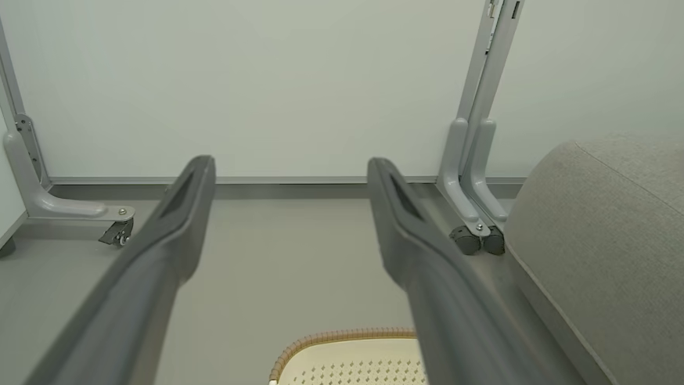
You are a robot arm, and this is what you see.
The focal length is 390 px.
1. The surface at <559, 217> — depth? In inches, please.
24.7 in
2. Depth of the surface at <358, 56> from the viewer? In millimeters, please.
778 mm
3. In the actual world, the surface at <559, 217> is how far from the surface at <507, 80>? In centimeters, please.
37.9 cm
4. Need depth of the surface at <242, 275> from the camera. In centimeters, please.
74.5 cm
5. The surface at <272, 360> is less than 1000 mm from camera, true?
yes
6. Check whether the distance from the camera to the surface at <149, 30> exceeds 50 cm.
yes
